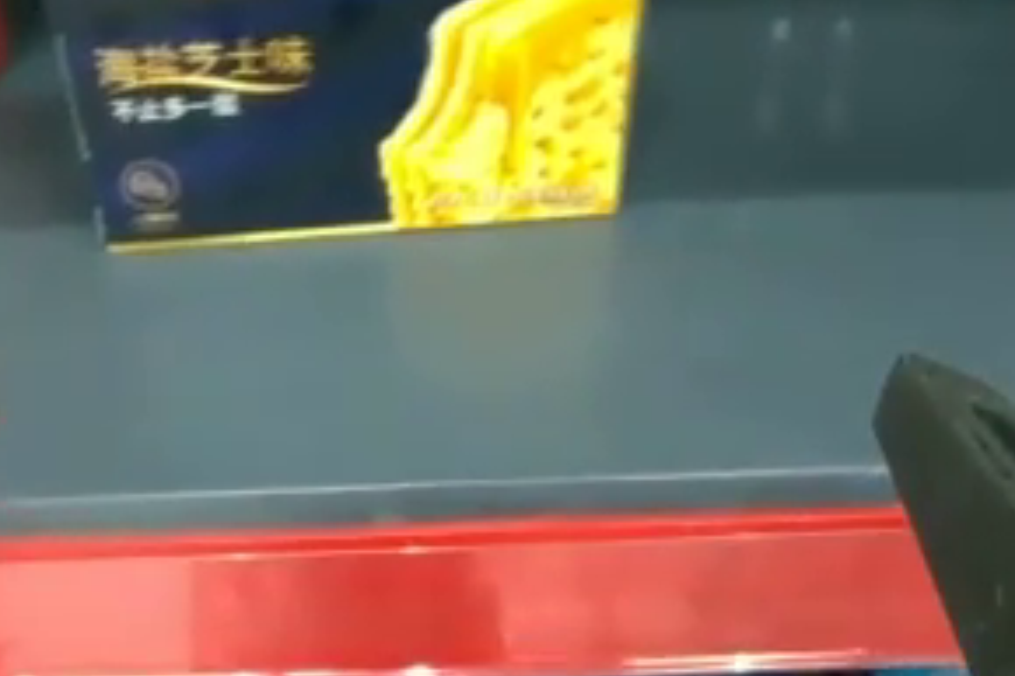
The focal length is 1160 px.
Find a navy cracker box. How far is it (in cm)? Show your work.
Pixel: (348, 15)
Opposite edges: (63, 59), (639, 19)
Apparent size = sqrt((639 - 63)^2 + (59 - 19)^2) = 577 px
True size: about 14.8 cm
Depth = focal length * true size / apparent size = 1160 * 14.8 / 577 = 29.8 cm
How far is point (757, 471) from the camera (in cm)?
26.3
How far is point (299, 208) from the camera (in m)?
0.326
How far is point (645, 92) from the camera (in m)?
0.395
